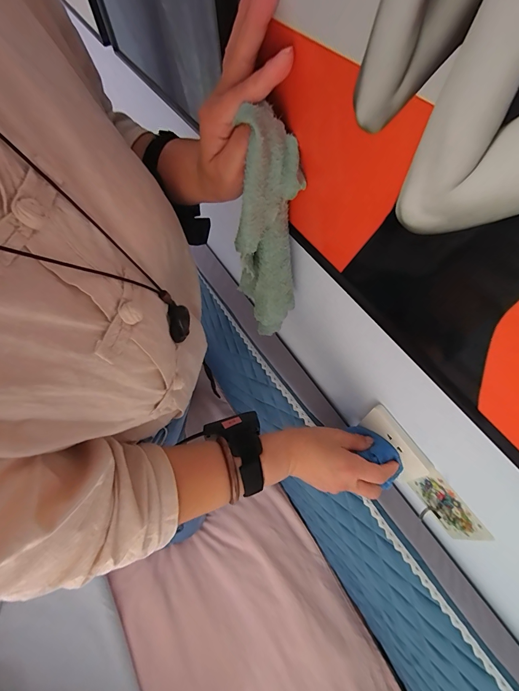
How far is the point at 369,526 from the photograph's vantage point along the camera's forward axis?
0.458 metres

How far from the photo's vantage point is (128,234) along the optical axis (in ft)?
0.798

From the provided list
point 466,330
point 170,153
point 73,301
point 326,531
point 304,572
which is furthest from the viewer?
point 304,572

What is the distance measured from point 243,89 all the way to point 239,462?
32.1cm

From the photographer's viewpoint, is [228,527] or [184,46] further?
[228,527]

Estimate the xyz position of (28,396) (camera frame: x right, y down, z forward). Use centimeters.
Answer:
(-12.5, 2.8, 17.8)

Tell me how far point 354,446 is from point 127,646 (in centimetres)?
64.1

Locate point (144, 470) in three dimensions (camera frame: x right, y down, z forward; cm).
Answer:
(-10.6, 11.6, 30.5)

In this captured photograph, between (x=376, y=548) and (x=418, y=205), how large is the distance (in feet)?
1.536

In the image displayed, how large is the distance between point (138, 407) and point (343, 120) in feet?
0.874

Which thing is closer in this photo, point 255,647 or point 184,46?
point 184,46

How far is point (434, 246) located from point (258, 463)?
30.7 centimetres

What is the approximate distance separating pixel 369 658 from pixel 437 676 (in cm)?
20.8

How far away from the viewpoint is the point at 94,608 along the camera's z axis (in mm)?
652

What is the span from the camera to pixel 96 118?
0.231m

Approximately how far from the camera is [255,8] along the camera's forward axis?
0.653 feet

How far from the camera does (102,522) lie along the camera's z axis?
257 mm

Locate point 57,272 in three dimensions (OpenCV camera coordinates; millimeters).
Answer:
(-123, -44, 200)

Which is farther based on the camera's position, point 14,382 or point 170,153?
point 170,153

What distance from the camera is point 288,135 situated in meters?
0.245

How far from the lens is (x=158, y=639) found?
0.648m

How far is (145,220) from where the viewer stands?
10.12 inches

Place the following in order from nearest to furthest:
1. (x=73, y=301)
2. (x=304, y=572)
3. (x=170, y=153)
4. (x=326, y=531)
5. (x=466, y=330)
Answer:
1. (x=73, y=301)
2. (x=170, y=153)
3. (x=466, y=330)
4. (x=326, y=531)
5. (x=304, y=572)
